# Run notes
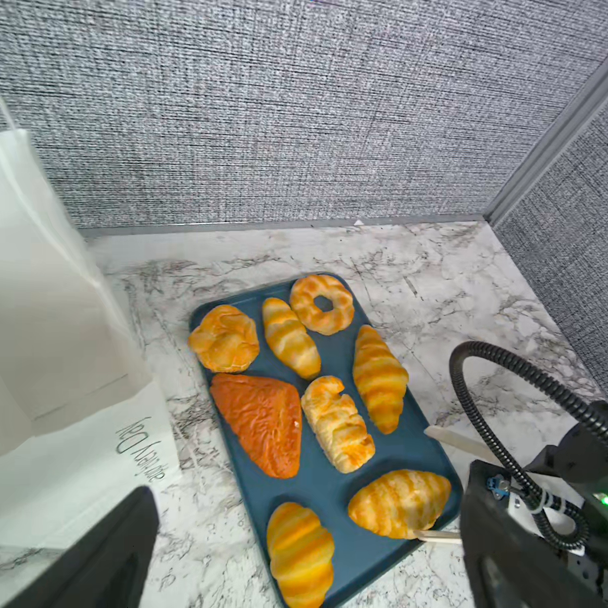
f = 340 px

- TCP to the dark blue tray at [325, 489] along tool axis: 0.22 m
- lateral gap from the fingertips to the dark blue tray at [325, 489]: 0.03 m right
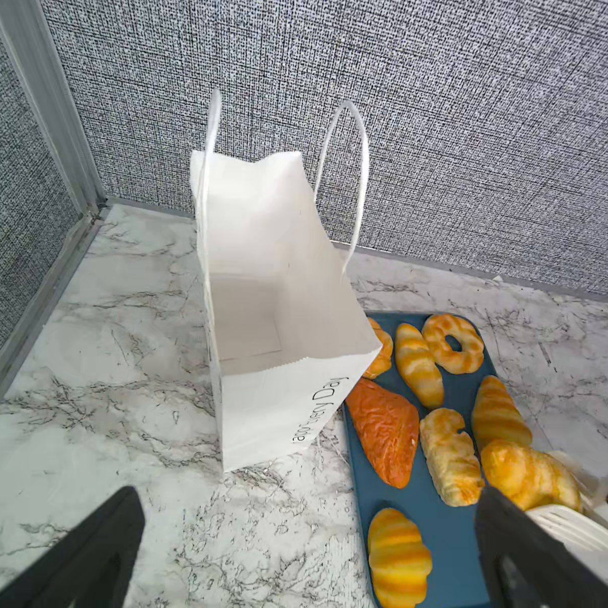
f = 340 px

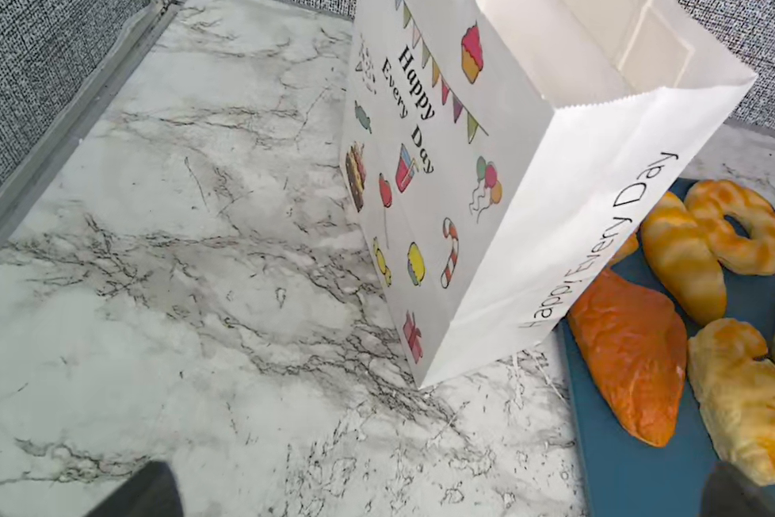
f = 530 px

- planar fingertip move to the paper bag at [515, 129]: 0.04 m right, 0.01 m up
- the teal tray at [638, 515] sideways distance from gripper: 0.15 m right
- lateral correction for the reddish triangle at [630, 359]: Right
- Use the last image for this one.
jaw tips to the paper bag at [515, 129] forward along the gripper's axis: 0.14 m
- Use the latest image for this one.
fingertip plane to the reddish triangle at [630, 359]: 0.24 m
